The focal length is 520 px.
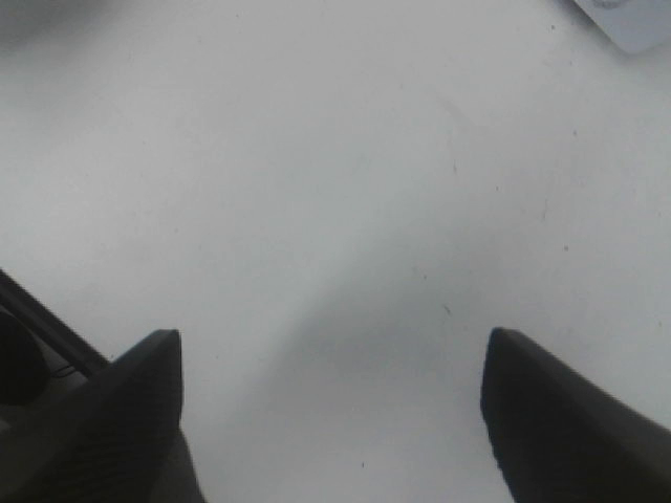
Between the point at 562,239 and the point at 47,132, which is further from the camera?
the point at 562,239

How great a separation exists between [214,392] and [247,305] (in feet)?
0.159

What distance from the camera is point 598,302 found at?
0.311 metres

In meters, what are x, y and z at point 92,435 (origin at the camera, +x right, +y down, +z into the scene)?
(-0.035, 0.030, 0.077)

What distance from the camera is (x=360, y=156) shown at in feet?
0.963

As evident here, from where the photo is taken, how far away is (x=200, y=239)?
278 millimetres

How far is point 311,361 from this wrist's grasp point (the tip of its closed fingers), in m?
0.170

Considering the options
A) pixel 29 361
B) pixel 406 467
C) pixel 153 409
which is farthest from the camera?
pixel 406 467

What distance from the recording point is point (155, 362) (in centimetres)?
10.1

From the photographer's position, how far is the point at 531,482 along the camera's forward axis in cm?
9.9

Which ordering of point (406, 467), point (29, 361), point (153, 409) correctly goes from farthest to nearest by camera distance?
point (406, 467), point (29, 361), point (153, 409)

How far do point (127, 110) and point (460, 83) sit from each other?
0.607 ft

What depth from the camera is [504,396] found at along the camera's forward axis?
109 millimetres

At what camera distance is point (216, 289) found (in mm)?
279

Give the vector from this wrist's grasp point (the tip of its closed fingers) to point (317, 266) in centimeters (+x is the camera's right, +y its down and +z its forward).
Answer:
(-1.0, -1.2, 16.7)

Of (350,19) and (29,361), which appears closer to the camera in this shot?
(29,361)

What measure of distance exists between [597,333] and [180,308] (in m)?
0.238

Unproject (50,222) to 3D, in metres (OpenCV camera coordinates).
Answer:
(-0.145, -0.004, 0.269)

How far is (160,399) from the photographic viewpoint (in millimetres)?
104

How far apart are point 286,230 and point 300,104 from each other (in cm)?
7.0

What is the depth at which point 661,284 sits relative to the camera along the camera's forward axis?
1.044 feet

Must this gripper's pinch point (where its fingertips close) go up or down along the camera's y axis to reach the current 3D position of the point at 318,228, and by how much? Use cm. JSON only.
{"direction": "up", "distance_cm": 3.3}

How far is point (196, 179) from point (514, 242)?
0.599ft

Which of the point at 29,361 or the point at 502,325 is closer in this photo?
the point at 29,361

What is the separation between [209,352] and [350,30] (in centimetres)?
19.3

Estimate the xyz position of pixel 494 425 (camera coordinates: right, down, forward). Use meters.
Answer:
(0.035, 0.042, 0.115)

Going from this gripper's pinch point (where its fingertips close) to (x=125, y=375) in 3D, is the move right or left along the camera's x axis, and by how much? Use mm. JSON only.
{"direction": "left", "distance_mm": 37}
